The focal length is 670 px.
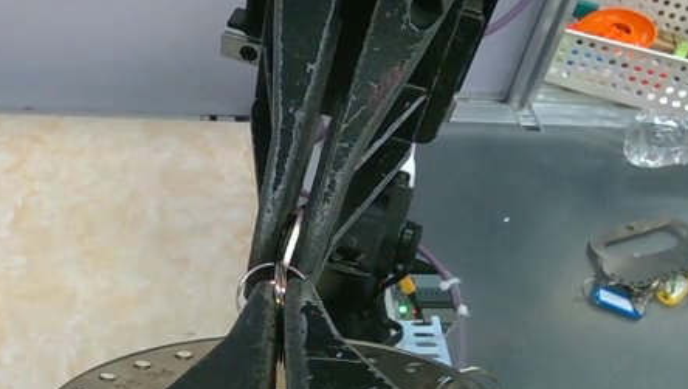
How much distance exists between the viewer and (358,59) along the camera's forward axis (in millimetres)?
164

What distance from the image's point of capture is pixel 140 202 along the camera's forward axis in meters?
0.646

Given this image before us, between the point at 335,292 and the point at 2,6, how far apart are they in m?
0.475

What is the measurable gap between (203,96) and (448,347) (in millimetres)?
423

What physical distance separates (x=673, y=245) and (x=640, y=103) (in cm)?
23.6

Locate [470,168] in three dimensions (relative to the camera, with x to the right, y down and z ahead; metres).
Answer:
(0.137, -0.028, 0.753)

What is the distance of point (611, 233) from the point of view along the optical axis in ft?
2.308

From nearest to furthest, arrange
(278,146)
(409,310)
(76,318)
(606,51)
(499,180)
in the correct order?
1. (278,146)
2. (76,318)
3. (409,310)
4. (499,180)
5. (606,51)

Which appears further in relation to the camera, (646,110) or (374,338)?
(646,110)

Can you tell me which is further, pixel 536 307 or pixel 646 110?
pixel 646 110

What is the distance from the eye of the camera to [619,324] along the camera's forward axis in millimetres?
624

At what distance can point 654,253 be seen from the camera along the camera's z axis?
2.258 ft

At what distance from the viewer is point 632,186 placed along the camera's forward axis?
2.517ft

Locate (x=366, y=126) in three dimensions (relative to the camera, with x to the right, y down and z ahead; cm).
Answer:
(0.5, -1.6, 16.0)

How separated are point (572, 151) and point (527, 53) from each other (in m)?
0.125

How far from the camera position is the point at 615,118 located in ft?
2.803

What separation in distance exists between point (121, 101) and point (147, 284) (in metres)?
0.301

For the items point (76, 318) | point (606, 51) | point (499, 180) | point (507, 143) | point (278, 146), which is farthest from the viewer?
point (606, 51)

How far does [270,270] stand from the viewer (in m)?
0.161

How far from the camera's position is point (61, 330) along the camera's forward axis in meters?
0.533

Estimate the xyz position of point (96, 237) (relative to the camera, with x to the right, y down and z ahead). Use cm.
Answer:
(-23.2, 4.1, 60.7)

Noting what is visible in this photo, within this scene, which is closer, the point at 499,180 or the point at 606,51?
the point at 499,180

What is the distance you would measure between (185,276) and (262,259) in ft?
1.484
